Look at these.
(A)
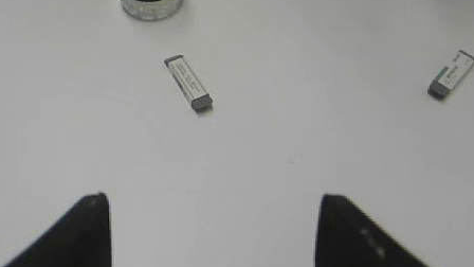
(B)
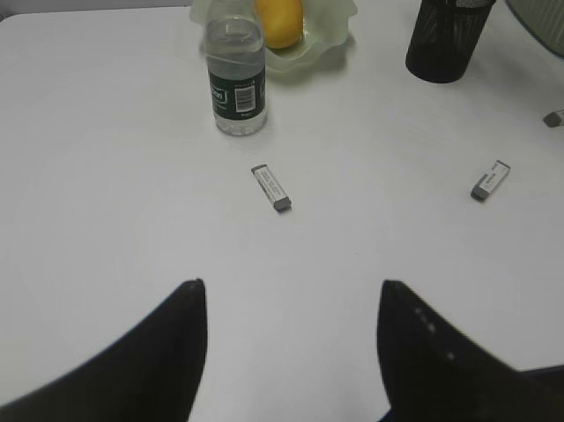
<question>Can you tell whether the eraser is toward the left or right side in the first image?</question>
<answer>right</answer>
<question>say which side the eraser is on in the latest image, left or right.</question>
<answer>right</answer>
